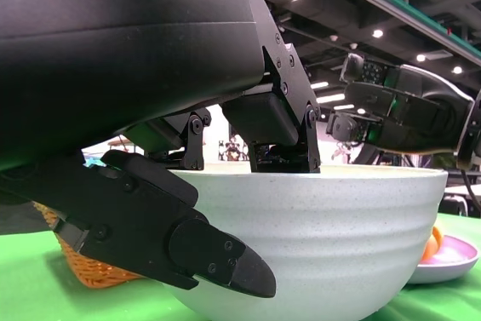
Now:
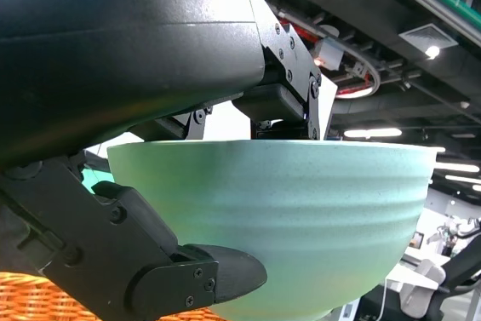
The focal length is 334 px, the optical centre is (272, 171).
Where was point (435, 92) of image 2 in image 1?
[307, 31]
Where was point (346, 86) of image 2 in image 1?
hidden
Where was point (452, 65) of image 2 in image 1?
[315, 2]
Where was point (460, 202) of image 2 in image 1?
hidden
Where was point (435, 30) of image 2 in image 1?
out of view
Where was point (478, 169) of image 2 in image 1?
hidden
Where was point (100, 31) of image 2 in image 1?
on the gripper
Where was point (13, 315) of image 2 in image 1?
hidden
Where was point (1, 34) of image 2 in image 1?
on the gripper
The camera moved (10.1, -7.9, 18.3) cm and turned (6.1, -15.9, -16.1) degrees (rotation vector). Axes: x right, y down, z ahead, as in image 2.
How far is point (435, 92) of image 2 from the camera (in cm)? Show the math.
Same point in image 1: (307, 31)
Lens distortion: small
Corrected for the turn = (307, 31) rotated by (-6.1, 15.9, 16.1) degrees = (437, 90)
Shift in x = 437 - 435 = 2 px, too small to triangulate
Estimated depth ≈ 487.0 cm
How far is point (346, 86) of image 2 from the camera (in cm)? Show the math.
Same point in image 1: hidden, so can't triangulate
Estimated depth ≈ 574.7 cm
